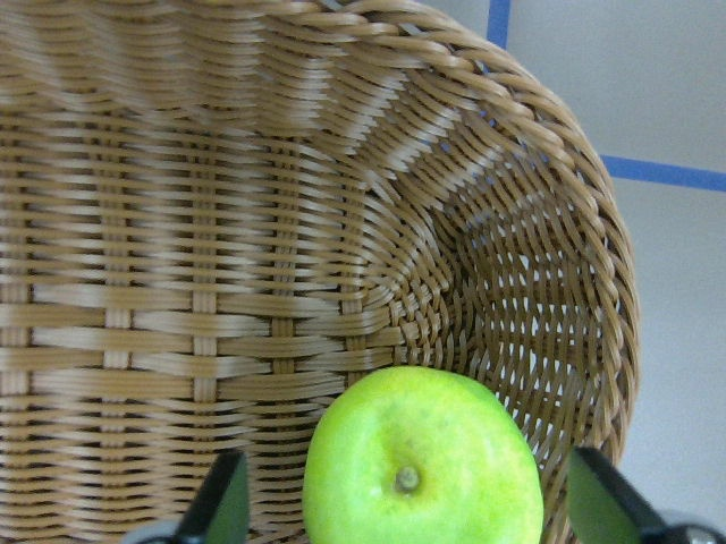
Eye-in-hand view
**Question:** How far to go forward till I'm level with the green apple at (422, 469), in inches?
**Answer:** About 0.6 inches, forward only.

